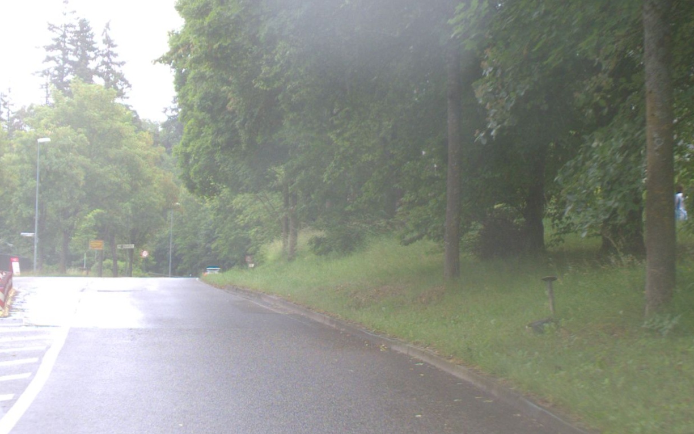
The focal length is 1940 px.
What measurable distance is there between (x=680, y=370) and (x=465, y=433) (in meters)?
2.43

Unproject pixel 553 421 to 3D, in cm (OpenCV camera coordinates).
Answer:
(146, 144, 1380)

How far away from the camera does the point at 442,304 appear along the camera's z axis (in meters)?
26.4

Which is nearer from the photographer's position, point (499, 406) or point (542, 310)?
point (499, 406)

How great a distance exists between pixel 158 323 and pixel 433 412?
1203cm

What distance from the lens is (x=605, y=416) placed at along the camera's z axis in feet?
42.3

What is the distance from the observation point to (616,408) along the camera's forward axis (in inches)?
511

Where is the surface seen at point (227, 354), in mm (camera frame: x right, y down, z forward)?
(-1254, 1428, 20304)

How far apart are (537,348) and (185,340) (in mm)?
5785

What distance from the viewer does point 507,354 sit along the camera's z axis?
17459 millimetres

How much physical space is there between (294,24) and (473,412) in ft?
45.1

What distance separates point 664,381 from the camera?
14.3m

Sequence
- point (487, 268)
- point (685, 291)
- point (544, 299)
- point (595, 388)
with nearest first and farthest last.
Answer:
point (595, 388)
point (685, 291)
point (544, 299)
point (487, 268)

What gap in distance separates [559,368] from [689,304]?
8.22ft

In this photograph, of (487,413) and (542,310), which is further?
(542,310)

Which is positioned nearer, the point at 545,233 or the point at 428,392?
the point at 428,392

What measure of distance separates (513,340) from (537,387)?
10.5ft

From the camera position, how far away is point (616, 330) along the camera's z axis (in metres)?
18.1

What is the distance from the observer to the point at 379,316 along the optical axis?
85.2ft

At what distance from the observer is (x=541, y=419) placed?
14006mm

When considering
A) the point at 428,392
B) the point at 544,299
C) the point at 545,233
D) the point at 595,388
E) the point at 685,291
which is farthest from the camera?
the point at 545,233

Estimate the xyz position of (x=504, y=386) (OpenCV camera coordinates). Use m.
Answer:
(1.31, 1.40, 16.17)

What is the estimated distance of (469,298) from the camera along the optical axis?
26.0 m
